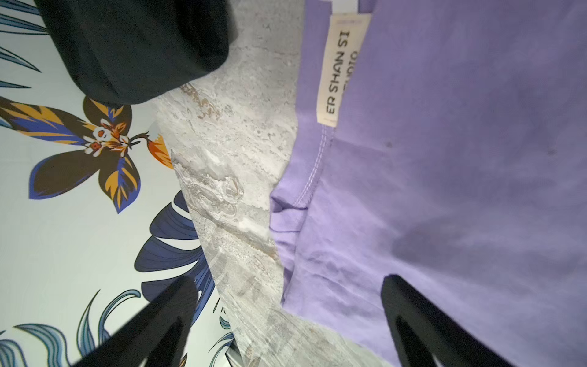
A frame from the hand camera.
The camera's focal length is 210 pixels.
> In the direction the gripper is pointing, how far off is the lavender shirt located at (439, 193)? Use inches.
0.4 inches
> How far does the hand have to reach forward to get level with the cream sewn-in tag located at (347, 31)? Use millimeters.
34 millimeters
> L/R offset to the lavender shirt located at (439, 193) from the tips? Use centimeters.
6.2 centimeters to the right
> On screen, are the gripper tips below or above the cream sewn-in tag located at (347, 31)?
Below
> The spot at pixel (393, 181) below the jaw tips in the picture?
No
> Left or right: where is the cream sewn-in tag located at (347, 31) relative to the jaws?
Right
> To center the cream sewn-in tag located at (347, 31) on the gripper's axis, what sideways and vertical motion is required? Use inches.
0.9 inches to the right and 3.9 inches up
